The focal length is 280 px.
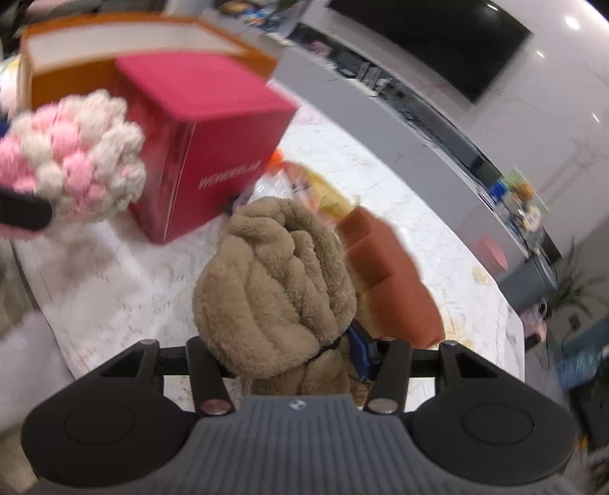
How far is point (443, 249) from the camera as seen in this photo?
1.422 ft

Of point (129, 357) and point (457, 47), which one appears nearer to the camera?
point (129, 357)

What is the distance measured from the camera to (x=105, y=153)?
0.109m

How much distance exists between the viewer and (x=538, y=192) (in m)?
1.281

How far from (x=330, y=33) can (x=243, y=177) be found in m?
1.995

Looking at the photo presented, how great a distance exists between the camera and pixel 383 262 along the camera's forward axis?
0.637ft

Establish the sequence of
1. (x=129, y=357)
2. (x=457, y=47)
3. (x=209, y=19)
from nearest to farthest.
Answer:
1. (x=129, y=357)
2. (x=457, y=47)
3. (x=209, y=19)

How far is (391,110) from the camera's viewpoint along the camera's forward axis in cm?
145.3

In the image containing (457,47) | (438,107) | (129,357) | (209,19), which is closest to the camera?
(129,357)

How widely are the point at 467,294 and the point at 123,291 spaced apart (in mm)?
444

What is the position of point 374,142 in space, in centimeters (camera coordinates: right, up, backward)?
(43.5, 66.8, -153.6)

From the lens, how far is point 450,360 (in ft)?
0.253

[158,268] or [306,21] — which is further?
[306,21]

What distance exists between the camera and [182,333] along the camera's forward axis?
17.3cm

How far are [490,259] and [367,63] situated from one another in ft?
4.577

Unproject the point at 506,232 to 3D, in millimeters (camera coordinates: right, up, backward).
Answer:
(1174, 141, -1308)

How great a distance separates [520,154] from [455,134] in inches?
17.64

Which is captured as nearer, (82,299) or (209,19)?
(82,299)

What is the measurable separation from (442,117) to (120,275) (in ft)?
6.109

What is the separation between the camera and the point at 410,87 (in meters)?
1.461

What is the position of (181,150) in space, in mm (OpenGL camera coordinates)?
(-71, 64, -152)

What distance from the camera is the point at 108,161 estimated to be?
0.367 feet

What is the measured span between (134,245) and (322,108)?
5.584ft
